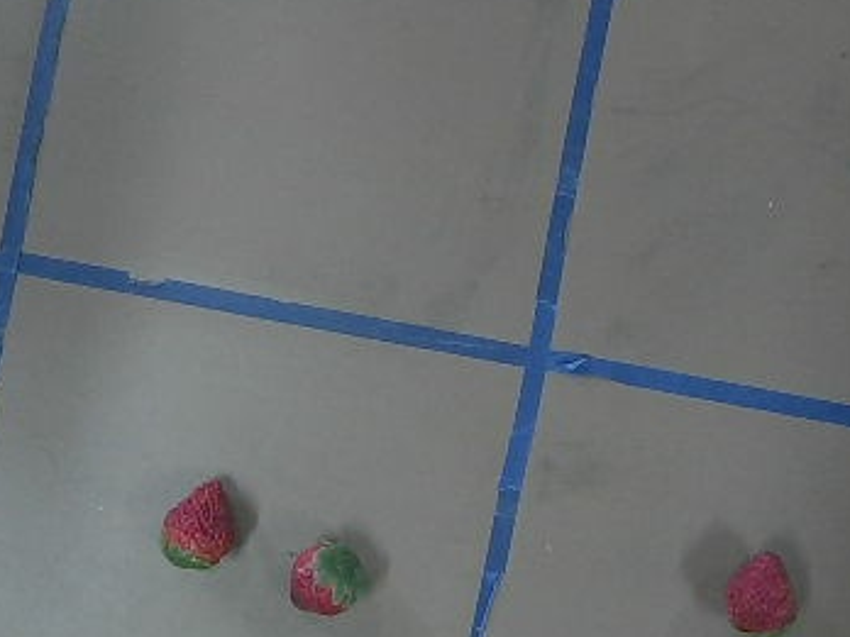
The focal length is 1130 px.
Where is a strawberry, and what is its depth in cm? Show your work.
Position in the image: (196, 533)
Edge pixels: (162, 547), (230, 514)
Span in pixels = √((230 - 162)² + (547 - 514)²) = 76 px
Physical span ≈ 3.2 cm
Depth = focal length · physical span / span in pixels = 1130 · 3.2 / 76 = 47.6 cm
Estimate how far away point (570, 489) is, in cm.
52.4
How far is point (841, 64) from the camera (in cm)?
52.4
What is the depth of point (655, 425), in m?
0.524
